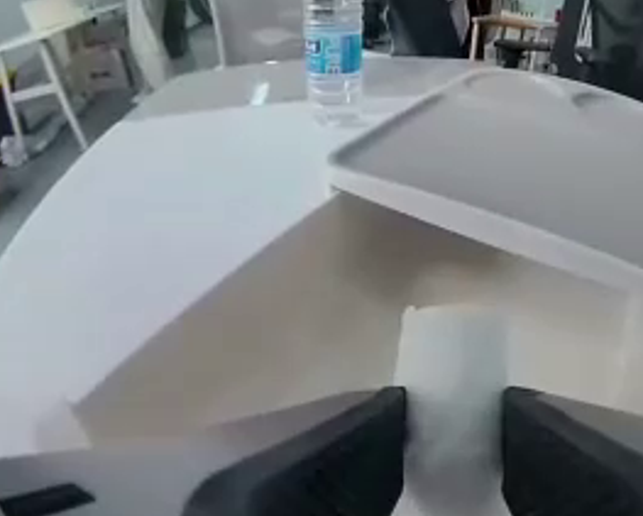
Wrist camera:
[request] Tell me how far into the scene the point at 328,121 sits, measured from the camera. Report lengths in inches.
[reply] 16.1 inches
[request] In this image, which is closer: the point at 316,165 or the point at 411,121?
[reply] the point at 411,121
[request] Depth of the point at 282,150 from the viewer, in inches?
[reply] 15.4 inches
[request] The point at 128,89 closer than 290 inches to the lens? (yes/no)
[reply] yes
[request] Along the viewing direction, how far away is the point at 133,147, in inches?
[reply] 16.9 inches
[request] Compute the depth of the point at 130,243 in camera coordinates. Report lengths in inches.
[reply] 11.8 inches
